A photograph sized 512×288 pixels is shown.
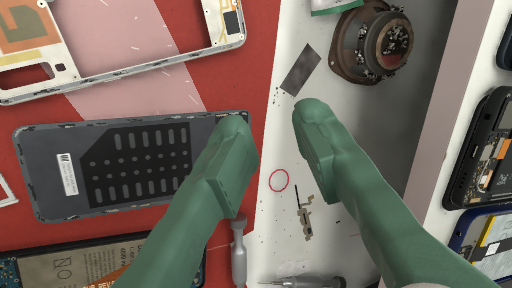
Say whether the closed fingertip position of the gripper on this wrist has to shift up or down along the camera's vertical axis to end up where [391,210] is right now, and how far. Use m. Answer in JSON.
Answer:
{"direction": "down", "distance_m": 0.021}

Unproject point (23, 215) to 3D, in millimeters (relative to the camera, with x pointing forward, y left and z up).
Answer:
(195, 156, -48)

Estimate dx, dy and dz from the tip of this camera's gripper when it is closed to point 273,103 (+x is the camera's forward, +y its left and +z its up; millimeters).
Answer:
(102, -5, 29)

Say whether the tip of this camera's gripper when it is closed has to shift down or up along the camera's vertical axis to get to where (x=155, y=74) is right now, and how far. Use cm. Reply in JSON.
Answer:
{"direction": "up", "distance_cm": 4.2}

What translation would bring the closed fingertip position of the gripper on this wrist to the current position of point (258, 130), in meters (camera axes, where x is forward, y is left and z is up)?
(0.104, 0.007, 0.007)

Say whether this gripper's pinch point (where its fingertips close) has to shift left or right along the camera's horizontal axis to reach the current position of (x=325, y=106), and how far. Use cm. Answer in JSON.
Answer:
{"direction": "right", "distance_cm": 1.9}

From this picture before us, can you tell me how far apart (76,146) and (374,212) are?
0.190m

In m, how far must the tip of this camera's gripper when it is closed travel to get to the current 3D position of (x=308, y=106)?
0.025

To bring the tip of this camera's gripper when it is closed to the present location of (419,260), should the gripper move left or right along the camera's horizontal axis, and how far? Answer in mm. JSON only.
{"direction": "right", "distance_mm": 25}

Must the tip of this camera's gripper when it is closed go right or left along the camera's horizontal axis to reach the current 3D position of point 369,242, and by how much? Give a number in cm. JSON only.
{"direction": "right", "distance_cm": 2.1}

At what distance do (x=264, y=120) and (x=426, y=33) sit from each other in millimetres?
177

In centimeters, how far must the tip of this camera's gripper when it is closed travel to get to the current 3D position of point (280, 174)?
13.4

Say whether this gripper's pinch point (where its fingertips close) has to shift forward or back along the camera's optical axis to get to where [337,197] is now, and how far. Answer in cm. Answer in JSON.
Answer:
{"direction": "back", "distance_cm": 3.2}

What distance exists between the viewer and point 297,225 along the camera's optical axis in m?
0.295

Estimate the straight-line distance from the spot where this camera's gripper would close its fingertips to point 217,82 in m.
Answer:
0.095

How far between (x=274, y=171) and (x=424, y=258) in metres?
0.201

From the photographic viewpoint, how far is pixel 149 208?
227 millimetres

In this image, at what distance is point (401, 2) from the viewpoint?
25.0 cm

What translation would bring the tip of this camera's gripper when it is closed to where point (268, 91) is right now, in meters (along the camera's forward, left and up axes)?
(0.095, -0.001, 0.037)

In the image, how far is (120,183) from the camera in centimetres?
21.0
